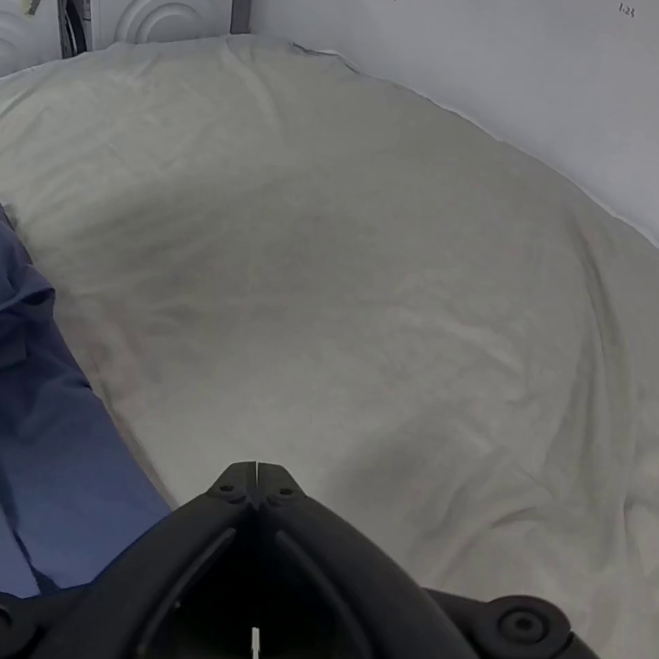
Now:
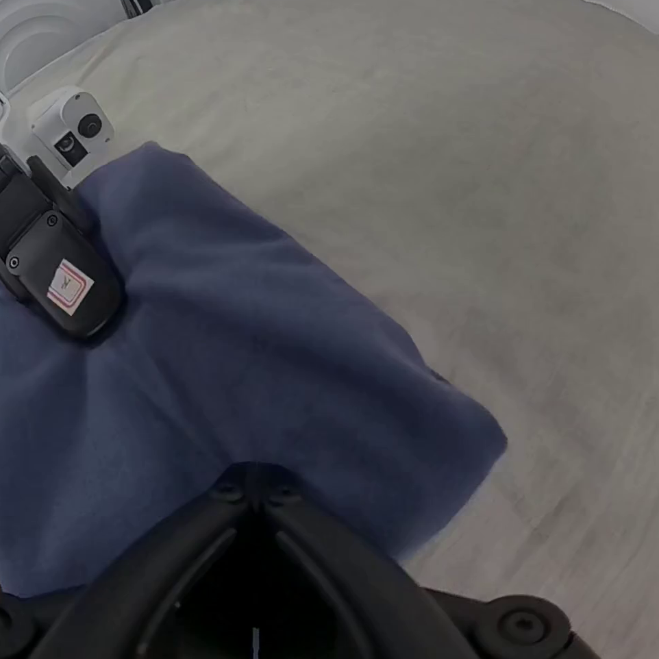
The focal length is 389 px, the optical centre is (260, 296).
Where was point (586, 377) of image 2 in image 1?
[172, 350]
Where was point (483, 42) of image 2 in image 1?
[273, 146]
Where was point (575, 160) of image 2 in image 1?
[257, 238]
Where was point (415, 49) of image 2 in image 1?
[214, 148]
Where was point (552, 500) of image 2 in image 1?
[126, 399]
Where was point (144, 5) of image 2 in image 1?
[79, 47]
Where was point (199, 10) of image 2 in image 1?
[108, 72]
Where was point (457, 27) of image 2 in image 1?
[266, 131]
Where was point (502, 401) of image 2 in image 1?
[119, 350]
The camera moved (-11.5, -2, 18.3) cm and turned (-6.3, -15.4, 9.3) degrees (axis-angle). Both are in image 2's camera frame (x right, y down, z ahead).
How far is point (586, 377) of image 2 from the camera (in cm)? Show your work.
Same point in image 1: (172, 350)
Lens distortion: too large to triangulate
Depth by eye ≈ 11.9 cm
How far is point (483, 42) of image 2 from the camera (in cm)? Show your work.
Same point in image 1: (273, 146)
Lens distortion: too large to triangulate
Depth by eye ≈ 30.2 cm
